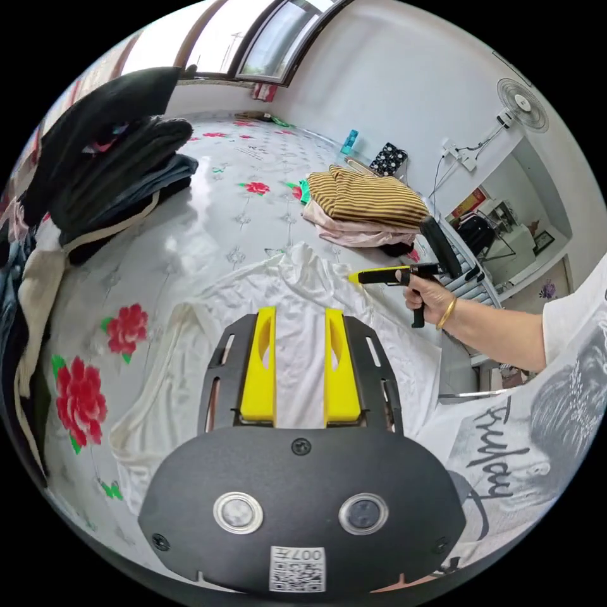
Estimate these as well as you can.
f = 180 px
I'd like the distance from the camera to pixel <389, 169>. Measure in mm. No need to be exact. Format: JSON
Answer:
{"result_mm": 1047}
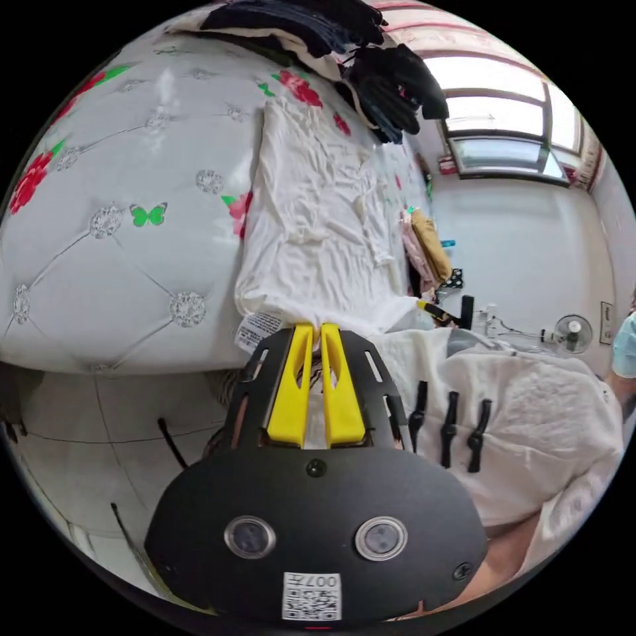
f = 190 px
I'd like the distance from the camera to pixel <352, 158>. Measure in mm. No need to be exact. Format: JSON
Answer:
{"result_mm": 339}
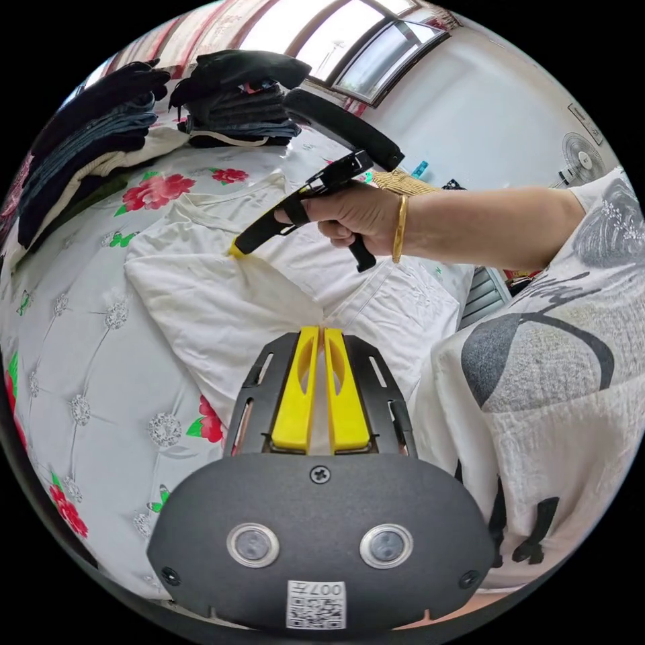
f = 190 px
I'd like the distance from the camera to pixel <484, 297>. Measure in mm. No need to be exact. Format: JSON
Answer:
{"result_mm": 1315}
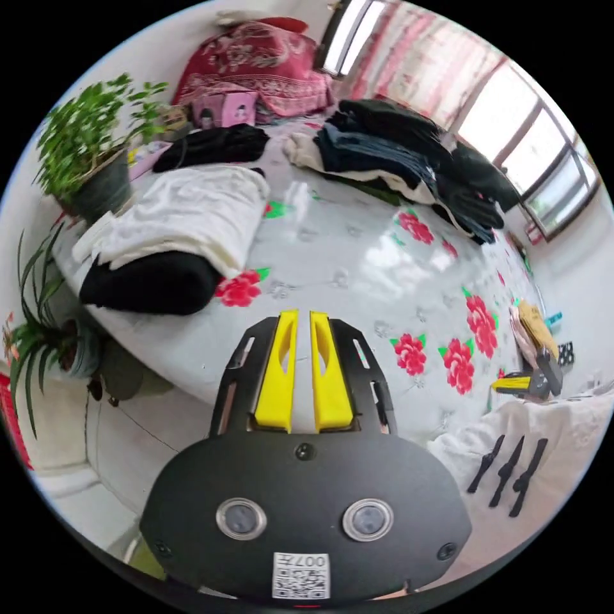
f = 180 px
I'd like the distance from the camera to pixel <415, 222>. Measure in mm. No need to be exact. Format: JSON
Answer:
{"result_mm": 451}
